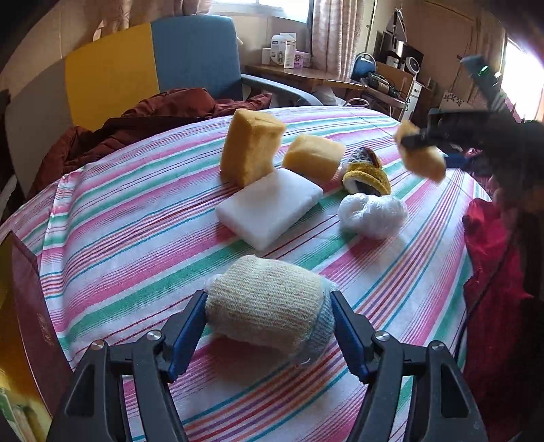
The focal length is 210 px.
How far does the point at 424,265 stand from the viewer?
0.570 ft

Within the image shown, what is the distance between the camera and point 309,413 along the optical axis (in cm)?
9.5

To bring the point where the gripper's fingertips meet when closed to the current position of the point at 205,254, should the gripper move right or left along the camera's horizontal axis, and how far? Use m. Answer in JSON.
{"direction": "left", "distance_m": 0.051}

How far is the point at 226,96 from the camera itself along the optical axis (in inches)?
30.14

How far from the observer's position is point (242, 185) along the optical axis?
0.711ft

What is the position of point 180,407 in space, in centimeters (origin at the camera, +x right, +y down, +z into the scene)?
(-5.5, 10.6, 9.1)

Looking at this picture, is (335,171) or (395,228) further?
(335,171)

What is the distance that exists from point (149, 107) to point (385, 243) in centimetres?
53.1

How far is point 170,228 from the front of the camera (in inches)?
7.16

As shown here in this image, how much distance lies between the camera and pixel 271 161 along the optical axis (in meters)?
0.227

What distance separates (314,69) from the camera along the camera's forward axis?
3.522 ft

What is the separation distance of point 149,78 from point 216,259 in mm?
842

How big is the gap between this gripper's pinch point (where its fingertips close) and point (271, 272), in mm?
23

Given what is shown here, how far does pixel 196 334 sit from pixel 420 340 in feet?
0.562

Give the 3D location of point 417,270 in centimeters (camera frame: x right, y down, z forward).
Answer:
(15.0, 3.2, 17.0)

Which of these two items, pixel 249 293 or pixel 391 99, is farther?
pixel 391 99

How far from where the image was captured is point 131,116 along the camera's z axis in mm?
341

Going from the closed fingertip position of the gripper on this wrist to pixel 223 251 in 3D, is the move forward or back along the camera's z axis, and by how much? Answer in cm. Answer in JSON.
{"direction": "forward", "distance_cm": 4.1}

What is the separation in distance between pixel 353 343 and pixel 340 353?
62 mm

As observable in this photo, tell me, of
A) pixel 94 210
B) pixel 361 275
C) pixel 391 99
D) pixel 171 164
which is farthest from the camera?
pixel 391 99

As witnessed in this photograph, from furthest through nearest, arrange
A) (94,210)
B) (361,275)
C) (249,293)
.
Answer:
(94,210) → (361,275) → (249,293)

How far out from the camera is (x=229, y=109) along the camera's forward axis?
14.93 inches

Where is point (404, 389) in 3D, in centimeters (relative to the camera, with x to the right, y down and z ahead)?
(10.3, 11.4, 10.0)

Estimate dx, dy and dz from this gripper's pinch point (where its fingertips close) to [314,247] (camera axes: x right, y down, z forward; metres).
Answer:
(0.042, -0.027, 0.051)

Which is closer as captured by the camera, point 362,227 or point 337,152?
point 362,227

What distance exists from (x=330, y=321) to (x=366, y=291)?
0.072 metres

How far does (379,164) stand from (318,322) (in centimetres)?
19.9
